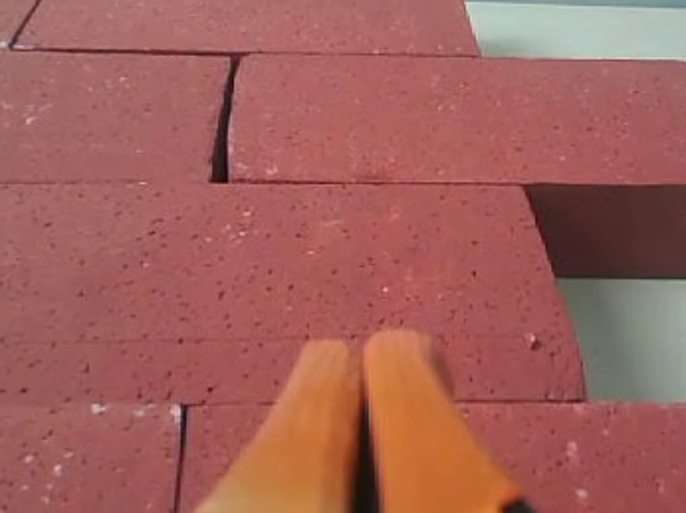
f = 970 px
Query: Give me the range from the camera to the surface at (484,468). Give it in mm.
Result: Looks like 90mm.
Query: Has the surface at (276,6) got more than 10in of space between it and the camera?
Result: Yes
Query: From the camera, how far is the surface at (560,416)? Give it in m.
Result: Its depth is about 0.30m.
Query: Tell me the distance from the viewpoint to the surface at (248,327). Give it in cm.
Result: About 33cm from the camera.
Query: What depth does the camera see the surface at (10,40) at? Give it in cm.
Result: Somewhere near 49cm.
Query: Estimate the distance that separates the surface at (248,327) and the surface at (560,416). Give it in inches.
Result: My estimate is 4in.
